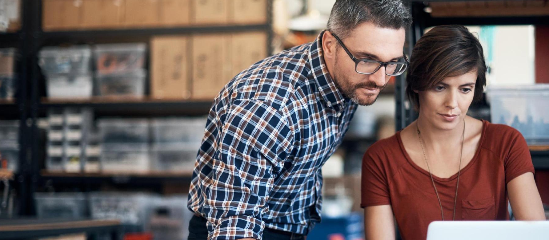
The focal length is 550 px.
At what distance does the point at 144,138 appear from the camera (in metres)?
3.71

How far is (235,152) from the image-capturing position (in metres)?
1.22

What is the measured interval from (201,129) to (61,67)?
1.04 meters

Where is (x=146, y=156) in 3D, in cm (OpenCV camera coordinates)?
(-86, 25, 370)

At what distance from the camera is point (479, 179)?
1428 millimetres

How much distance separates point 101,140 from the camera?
374 cm

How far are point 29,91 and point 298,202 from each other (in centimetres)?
294

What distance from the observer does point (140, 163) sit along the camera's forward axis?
3.69 metres

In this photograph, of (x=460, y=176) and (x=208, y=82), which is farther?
(x=208, y=82)

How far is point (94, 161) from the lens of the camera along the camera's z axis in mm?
3734

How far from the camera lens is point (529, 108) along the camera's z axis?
166 cm

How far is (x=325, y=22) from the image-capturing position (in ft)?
14.2

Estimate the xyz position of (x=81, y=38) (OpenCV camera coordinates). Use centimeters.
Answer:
(-135, -57, 385)

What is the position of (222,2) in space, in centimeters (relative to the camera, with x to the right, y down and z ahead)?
(-34, -77, 359)

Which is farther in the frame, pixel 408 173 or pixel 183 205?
pixel 183 205

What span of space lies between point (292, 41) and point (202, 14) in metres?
0.99

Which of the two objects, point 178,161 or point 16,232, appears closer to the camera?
point 16,232

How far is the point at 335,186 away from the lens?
12.9 feet

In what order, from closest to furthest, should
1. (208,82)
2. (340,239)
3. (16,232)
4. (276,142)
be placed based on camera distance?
(276,142) < (16,232) < (340,239) < (208,82)

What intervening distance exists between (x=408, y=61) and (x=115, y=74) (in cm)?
276

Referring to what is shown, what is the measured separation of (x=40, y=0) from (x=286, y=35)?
1747 mm

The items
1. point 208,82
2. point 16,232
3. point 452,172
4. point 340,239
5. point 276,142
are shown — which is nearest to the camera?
point 276,142

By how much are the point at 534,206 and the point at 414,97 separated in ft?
1.37
